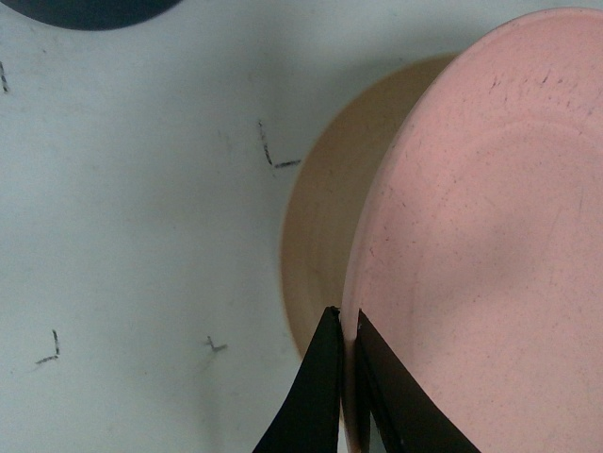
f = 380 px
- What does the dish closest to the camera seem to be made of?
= It seems to be made of plastic.
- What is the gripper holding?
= The rim of a pink plate
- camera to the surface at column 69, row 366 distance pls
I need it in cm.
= 19.3
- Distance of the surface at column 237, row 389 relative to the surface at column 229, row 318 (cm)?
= 3.7
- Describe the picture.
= A dark gripper grasps the edge of a scratched pink plate above a tan round dish on a white surface with black corner marks, with part of a dark round object at the top left.
